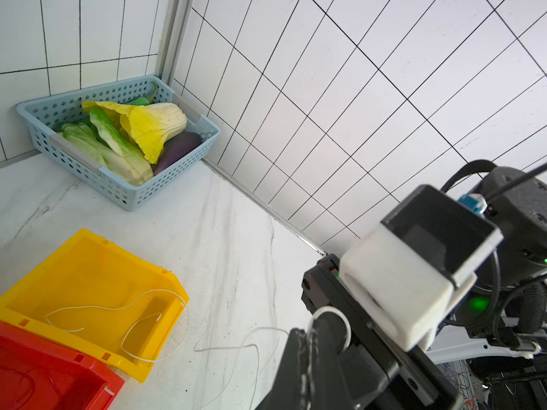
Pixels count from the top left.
the yellow bin seen at column 91, row 276 camera distance: 38.4 centimeters.
depth at the surface at column 47, row 108: 43.2 centimeters.
the surface at column 117, row 149 z distance from camera: 44.9 centimeters.
